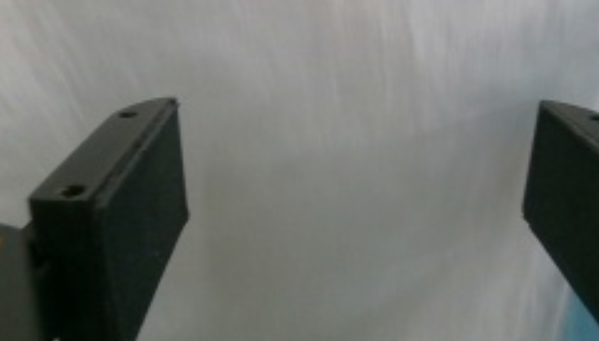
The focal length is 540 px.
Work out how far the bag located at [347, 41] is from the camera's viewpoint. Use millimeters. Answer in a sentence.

The bag located at [347, 41] lies at roughly 105 millimeters from the camera.

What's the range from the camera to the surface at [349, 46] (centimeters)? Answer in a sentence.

In this image, the depth of the surface at [349, 46] is roughly 10.5 centimeters.

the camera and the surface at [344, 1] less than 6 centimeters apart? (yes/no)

No.

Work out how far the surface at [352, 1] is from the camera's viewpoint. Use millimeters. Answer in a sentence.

The surface at [352, 1] lies at roughly 104 millimeters from the camera.

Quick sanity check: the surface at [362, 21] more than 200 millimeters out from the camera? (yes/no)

No.

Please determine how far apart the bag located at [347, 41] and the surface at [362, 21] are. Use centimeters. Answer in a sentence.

The direct distance between the bag located at [347, 41] and the surface at [362, 21] works out to 0.5 centimeters.

